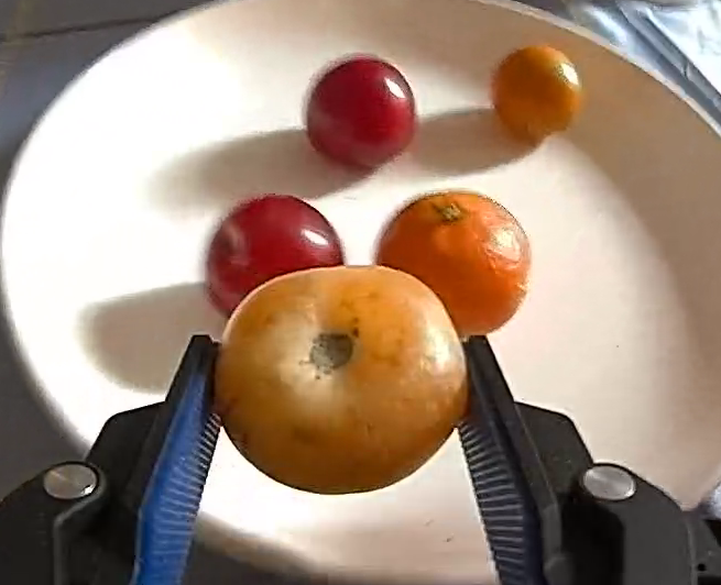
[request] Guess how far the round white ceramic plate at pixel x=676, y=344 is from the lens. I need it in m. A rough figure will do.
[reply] 0.20 m
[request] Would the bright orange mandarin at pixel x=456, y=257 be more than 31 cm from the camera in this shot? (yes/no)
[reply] no
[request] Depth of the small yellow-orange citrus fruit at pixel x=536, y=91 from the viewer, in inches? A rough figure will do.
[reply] 10 in
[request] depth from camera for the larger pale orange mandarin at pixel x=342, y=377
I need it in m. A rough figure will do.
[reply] 0.10 m
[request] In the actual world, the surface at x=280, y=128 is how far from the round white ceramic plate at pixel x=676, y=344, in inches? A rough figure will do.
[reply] 7 in
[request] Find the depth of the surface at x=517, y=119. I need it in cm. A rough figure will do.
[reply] 25 cm
